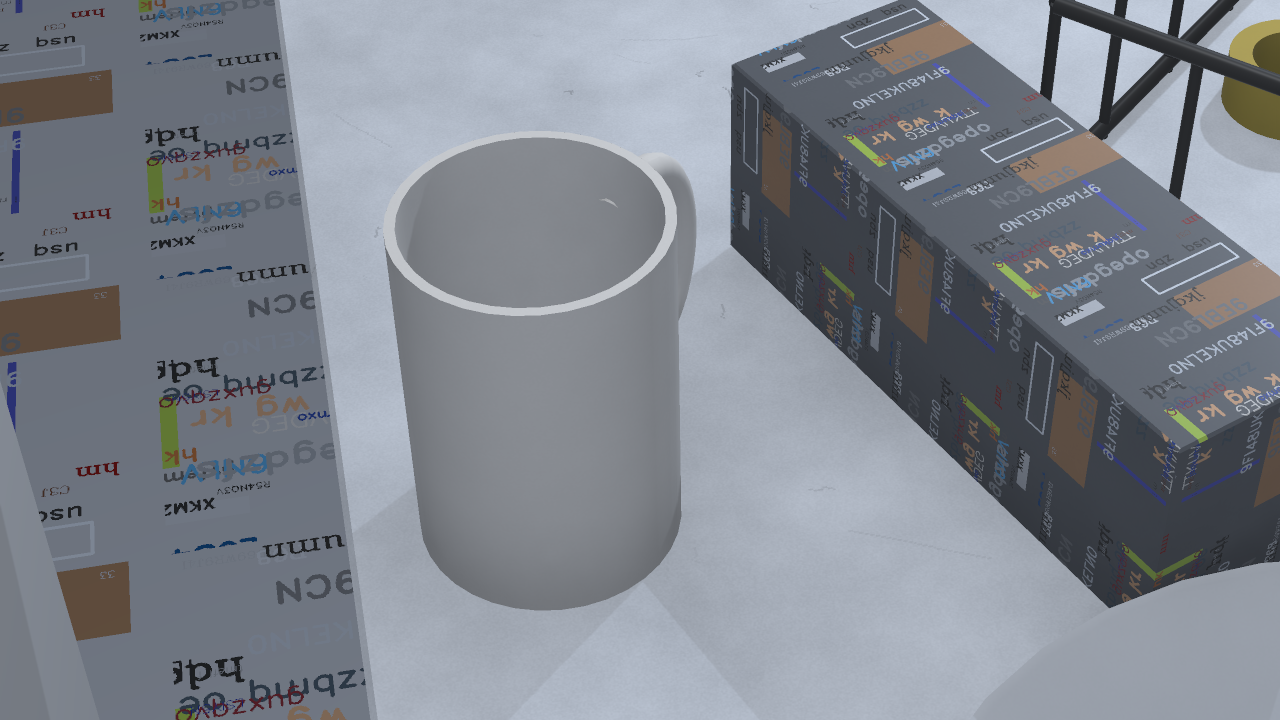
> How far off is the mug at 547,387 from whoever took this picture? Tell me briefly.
I'd say 57.0 centimeters.
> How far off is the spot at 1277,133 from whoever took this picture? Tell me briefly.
I'd say 77.9 centimeters.
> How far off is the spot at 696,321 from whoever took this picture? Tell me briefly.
I'd say 71.7 centimeters.
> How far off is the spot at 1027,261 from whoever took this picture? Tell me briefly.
I'd say 62.1 centimeters.
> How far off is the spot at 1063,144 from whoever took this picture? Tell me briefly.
I'd say 66.0 centimeters.
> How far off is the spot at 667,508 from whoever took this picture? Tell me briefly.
I'd say 63.1 centimeters.
